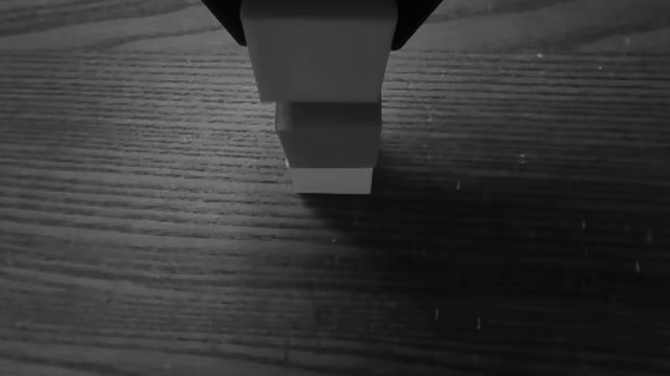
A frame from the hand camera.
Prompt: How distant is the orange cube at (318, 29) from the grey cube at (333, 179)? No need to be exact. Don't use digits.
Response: three inches

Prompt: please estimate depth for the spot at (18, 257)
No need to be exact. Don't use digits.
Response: six inches

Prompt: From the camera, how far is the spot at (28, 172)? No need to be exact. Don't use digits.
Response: six inches

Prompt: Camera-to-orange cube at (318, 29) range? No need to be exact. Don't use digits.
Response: three inches

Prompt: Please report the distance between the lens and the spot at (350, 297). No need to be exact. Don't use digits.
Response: six inches

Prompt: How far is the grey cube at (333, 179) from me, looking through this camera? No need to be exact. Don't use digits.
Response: six inches

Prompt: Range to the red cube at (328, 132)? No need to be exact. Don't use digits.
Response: four inches

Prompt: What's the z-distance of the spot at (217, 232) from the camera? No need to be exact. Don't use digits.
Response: six inches

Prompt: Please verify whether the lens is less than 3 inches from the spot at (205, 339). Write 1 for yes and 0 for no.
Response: 0

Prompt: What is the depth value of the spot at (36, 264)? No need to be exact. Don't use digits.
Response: six inches

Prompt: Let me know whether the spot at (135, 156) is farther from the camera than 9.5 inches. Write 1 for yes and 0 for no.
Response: 0

